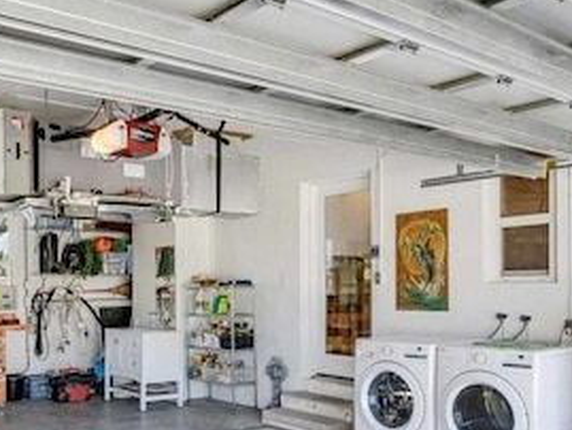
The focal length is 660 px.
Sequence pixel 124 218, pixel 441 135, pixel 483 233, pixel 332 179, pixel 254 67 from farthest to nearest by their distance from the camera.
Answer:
pixel 124 218 > pixel 332 179 > pixel 483 233 > pixel 441 135 > pixel 254 67

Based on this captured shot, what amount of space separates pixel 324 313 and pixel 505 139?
142 inches

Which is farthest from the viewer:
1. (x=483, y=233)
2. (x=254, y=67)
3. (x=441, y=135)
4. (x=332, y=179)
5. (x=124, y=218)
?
(x=124, y=218)

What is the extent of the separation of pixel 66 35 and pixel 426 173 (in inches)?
169

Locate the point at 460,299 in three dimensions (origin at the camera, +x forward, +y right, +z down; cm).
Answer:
(563, 141, 72)

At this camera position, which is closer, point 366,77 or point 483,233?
point 366,77

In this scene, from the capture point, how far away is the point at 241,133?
724 cm

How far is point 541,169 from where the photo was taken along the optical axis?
4944 millimetres

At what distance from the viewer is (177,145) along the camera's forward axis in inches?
231

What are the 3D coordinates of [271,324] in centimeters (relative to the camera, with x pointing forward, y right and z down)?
(725, -18, 122)

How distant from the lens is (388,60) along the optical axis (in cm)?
296

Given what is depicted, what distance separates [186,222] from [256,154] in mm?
1223

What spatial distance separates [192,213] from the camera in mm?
6171

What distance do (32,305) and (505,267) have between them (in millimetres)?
5712

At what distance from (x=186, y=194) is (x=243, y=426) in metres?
2.34

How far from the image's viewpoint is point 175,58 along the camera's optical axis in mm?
2299

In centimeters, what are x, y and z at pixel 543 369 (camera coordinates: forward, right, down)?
(419, 156, 96)

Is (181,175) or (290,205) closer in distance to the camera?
(181,175)

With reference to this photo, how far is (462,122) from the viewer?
11.1 ft

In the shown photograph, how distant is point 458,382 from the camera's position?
14.7 feet

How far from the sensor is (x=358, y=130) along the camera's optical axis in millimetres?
3703

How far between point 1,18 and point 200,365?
20.4ft
